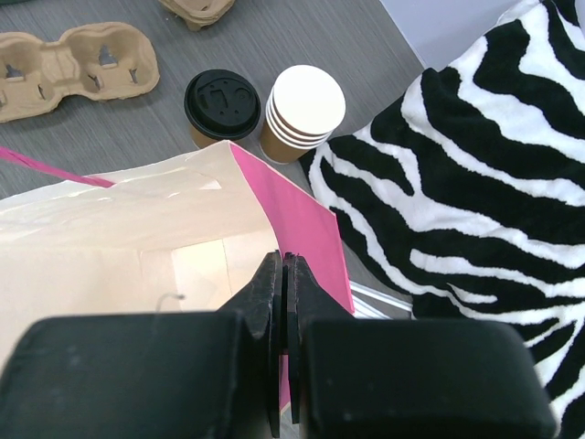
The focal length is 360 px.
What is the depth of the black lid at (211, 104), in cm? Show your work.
Real size ≈ 8.9 cm
Endpoints: (184, 106), (259, 103)
Apparent size = √((259 − 184)² + (106 − 103)²) = 75 px
Depth = focal length × real size ÷ apparent size = 360 × 8.9 ÷ 75 = 42.7 cm
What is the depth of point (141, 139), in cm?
46.9
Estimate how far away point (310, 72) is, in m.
0.420
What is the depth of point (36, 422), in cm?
2.9
